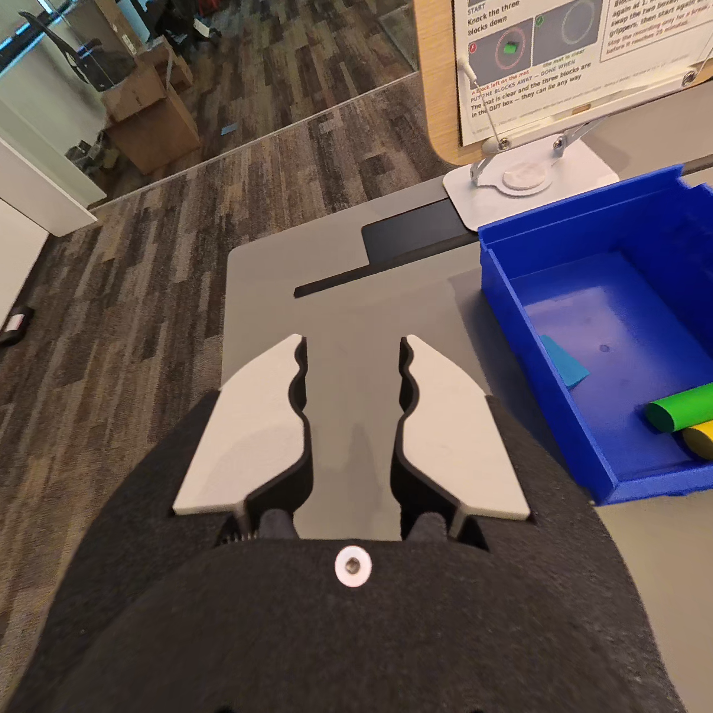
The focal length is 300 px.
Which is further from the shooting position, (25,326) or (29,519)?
(25,326)

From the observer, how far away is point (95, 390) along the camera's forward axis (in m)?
1.580

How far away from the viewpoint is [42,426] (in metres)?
1.561

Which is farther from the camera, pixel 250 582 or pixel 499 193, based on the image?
pixel 499 193

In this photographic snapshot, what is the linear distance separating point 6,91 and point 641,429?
4.445 meters

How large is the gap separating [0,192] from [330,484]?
11.228ft

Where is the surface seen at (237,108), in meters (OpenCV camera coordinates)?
(-1.108, -2.319, 2.794)

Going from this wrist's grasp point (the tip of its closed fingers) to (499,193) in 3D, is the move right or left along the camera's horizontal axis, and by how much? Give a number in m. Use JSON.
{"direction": "right", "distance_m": 0.237}

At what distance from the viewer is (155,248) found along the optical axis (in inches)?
81.03

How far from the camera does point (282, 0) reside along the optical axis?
4.032 metres

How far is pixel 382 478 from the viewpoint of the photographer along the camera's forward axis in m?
0.347

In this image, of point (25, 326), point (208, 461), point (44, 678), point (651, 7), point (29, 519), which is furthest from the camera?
point (25, 326)

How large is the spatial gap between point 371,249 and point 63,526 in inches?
67.31

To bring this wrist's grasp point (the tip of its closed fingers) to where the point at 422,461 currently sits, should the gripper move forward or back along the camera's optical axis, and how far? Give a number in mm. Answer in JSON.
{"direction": "back", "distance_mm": 72}

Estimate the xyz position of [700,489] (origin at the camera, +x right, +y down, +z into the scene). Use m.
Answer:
(0.284, 0.110, 0.247)

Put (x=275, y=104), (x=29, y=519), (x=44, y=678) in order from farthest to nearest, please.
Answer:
1. (x=275, y=104)
2. (x=29, y=519)
3. (x=44, y=678)

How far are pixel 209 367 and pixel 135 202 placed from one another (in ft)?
6.563

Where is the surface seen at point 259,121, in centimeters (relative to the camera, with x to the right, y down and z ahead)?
(-83.0, -200.3, 254.7)

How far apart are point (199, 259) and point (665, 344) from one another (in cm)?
211.6

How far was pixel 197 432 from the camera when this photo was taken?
3.07 inches

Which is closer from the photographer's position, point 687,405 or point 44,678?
point 44,678

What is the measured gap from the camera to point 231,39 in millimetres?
3830

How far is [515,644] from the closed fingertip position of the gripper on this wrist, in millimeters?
116

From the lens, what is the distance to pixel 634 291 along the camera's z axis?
0.370 metres

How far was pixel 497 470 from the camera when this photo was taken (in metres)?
0.070

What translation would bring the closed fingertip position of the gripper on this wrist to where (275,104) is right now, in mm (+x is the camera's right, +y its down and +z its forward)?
(-707, -2204, 2477)

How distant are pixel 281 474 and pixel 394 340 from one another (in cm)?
36.7
